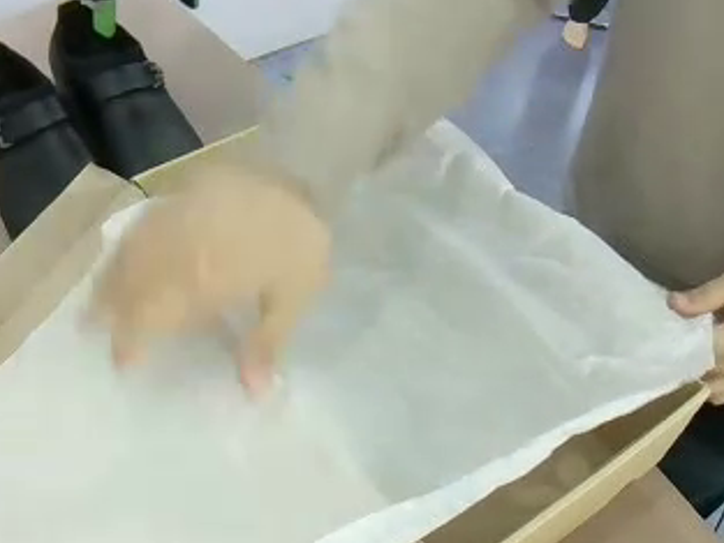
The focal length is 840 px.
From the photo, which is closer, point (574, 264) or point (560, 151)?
point (574, 264)

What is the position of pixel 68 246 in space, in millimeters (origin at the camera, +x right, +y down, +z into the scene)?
(-173, -18, 480)

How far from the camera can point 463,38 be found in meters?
0.469

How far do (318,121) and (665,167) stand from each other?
0.247 m

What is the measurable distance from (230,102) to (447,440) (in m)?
0.409

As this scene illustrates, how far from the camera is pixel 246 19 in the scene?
219.1cm

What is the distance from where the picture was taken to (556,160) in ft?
6.266

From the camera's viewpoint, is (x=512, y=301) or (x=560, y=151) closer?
(x=512, y=301)

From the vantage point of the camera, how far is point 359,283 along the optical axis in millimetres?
531

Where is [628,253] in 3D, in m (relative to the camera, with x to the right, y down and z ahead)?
(0.202, -0.018, 0.621)

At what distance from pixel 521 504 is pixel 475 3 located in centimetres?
29.9

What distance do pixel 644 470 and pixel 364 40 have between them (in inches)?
12.02

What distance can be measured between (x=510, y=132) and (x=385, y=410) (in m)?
1.577

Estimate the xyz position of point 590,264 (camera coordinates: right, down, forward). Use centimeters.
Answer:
(13.5, -0.6, 48.8)

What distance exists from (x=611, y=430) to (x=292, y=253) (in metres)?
0.253

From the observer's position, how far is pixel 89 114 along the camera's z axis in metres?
0.705

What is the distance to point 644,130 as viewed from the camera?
1.789 ft

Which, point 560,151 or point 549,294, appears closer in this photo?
point 549,294

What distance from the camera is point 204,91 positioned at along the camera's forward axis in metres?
0.759

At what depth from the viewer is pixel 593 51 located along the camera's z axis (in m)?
2.170

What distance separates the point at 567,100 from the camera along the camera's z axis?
6.692ft
